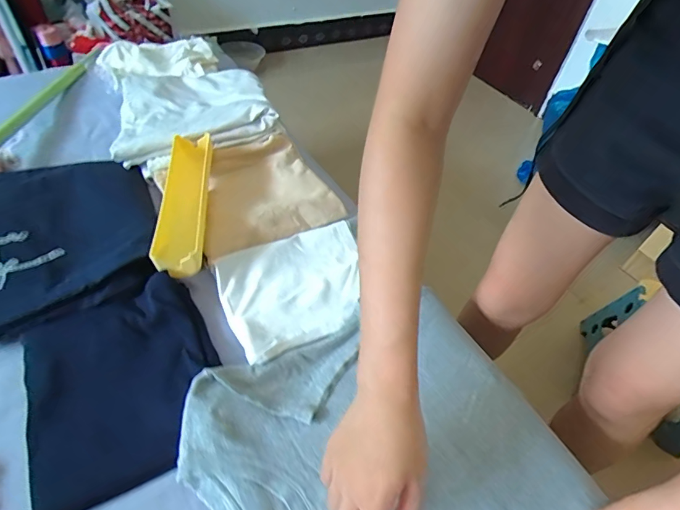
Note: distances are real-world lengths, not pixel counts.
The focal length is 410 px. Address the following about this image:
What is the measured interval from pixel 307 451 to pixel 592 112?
1.520 ft

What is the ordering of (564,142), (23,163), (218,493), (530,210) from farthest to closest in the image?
(23,163)
(530,210)
(564,142)
(218,493)

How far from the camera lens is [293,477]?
0.403 meters

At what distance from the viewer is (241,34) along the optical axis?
71.32 inches

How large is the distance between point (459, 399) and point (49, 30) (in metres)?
1.475

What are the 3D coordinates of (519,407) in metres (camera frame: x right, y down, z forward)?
(0.205, 0.174, 0.463)

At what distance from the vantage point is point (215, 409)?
419 mm

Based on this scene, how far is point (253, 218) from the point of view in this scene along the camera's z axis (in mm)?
592

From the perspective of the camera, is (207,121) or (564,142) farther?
(207,121)

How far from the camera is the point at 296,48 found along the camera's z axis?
1982 mm

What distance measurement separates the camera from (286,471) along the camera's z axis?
0.406 metres

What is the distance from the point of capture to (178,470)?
0.390 m

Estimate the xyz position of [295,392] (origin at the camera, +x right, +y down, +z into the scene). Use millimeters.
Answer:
(-50, 155, 457)

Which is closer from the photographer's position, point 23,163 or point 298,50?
point 23,163

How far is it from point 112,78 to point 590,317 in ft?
4.024

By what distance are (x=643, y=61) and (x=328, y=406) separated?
46.5cm

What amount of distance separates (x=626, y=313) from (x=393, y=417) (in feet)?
2.895

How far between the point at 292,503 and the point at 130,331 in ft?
0.855

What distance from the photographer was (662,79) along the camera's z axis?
14.67 inches

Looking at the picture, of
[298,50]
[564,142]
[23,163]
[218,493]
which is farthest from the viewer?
[298,50]

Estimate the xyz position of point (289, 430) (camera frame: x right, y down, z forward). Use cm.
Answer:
(-5.4, 18.5, 43.0)

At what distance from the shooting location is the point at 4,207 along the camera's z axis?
1.780 ft

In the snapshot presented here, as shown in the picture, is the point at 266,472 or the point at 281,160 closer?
the point at 266,472
